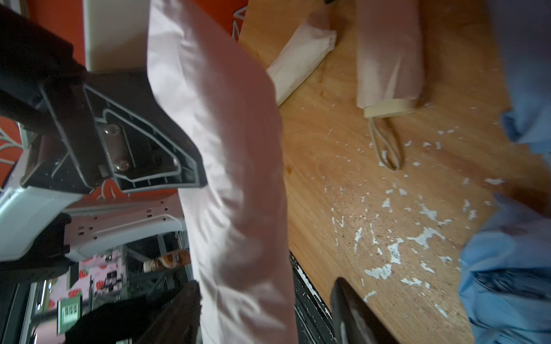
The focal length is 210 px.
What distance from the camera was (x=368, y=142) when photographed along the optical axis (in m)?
0.30

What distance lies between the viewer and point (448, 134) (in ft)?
0.77

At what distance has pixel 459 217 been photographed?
228mm

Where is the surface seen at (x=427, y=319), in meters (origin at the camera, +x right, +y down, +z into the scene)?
(0.170, 0.155, 0.250)

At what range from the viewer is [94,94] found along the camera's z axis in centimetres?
11.3

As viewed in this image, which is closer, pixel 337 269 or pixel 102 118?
pixel 102 118

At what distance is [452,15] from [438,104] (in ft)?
0.28

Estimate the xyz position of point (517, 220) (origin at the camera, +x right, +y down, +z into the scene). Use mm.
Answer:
(183, 34, 169)

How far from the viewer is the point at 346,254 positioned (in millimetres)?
325

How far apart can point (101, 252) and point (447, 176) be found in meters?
0.49

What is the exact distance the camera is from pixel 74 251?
1.030ft

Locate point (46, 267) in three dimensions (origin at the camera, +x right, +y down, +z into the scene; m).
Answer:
(-0.330, 0.128, 0.295)

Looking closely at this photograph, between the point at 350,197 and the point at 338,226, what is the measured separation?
4.8cm

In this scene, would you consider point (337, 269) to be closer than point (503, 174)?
No

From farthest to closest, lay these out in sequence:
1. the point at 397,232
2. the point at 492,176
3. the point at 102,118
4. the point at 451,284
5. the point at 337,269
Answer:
the point at 337,269, the point at 397,232, the point at 451,284, the point at 492,176, the point at 102,118

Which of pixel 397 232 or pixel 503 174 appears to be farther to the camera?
pixel 397 232

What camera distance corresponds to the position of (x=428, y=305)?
24.9 centimetres

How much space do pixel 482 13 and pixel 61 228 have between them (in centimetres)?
58.1

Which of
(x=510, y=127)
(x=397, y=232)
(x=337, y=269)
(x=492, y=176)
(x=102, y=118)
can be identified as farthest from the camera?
(x=337, y=269)

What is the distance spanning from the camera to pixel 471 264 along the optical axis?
200 millimetres

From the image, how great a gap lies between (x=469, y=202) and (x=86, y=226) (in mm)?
504

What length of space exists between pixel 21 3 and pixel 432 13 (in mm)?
646

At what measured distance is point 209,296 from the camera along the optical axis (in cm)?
9.8
